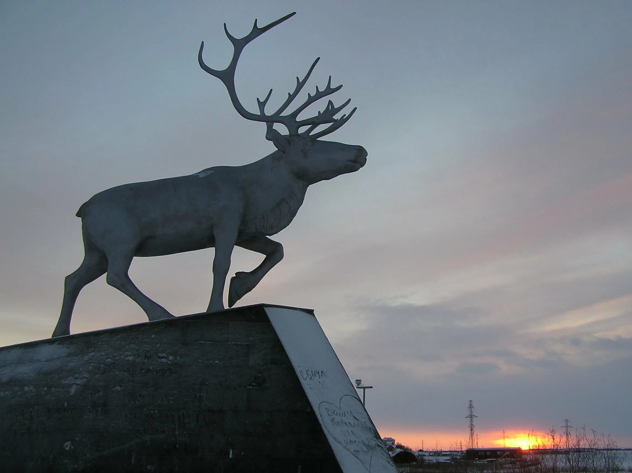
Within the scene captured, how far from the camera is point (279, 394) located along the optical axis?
21.0ft

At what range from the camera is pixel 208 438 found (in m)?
6.23

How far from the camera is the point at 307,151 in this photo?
8.39 metres

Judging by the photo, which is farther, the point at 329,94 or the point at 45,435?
the point at 329,94

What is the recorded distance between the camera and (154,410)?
6.39m

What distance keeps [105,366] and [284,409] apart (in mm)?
1861

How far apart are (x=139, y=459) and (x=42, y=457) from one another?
1.04m

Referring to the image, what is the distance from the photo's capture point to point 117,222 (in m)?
7.88

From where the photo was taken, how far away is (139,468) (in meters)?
6.20

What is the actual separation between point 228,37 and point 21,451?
5.57 meters

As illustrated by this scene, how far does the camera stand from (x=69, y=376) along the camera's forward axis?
6.75 meters

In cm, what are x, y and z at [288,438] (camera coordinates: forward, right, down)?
(621, -25, 186)

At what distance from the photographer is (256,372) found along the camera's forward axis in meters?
6.50

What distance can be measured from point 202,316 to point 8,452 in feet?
7.51

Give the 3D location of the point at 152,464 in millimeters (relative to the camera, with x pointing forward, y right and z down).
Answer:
(6195, -1499, 2093)

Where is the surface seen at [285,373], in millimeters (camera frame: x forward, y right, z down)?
(6484, -294, 1314)

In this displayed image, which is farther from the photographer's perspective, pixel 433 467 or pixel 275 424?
pixel 433 467

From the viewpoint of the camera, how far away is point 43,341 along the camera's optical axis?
7.11 metres

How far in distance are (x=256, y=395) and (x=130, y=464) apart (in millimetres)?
1310

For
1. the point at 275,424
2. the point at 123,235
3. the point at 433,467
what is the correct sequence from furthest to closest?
1. the point at 433,467
2. the point at 123,235
3. the point at 275,424

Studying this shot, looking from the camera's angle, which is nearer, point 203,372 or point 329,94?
point 203,372

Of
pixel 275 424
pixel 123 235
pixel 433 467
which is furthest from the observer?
pixel 433 467

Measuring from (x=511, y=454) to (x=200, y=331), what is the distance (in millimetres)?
44875
